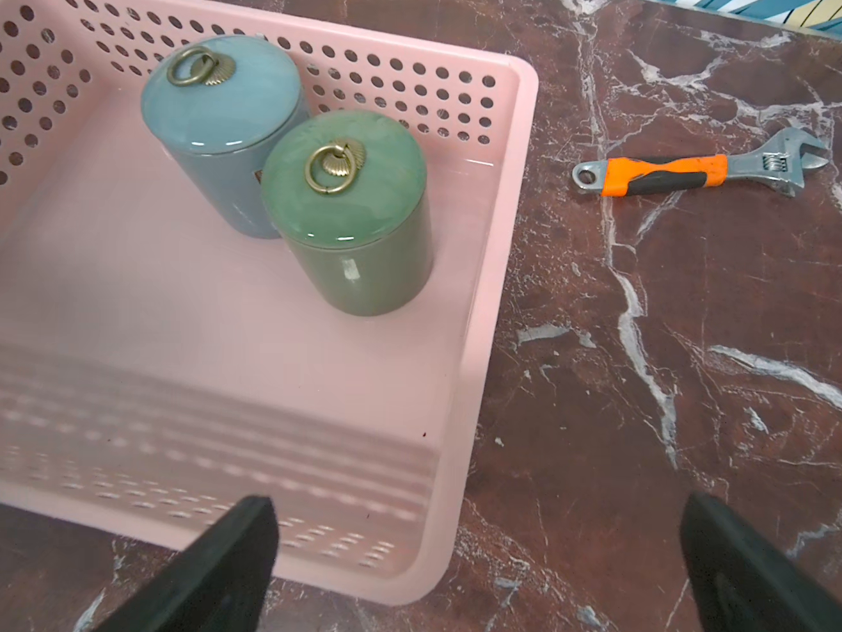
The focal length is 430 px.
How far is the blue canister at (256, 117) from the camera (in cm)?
22.4
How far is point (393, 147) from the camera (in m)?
0.214
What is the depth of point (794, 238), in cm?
31.3
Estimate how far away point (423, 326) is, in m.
0.268
